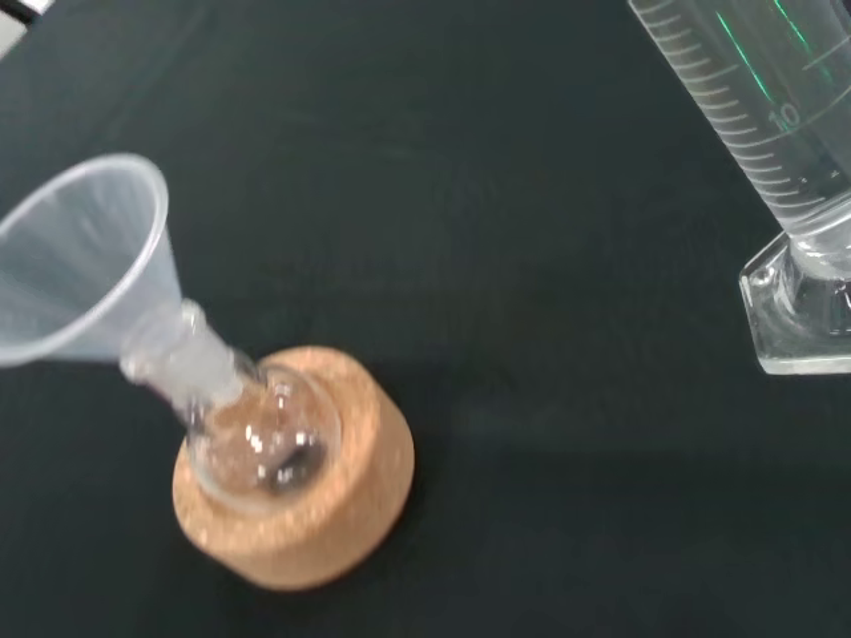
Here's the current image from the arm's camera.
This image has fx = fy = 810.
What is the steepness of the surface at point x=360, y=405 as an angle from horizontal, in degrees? 9°.
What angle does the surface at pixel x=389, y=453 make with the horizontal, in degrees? 88°.
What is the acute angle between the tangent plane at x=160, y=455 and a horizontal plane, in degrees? 0°.
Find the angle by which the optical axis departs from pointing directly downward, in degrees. 45°.
